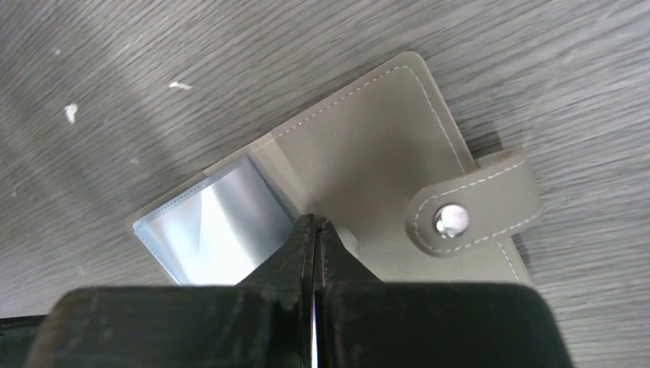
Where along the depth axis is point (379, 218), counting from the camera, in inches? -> 5.2 in
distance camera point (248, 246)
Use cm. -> 14.7 cm
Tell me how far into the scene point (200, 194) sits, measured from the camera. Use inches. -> 5.8 in
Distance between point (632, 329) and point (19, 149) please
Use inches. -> 11.4 in
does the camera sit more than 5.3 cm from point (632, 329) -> yes
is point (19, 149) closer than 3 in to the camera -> no
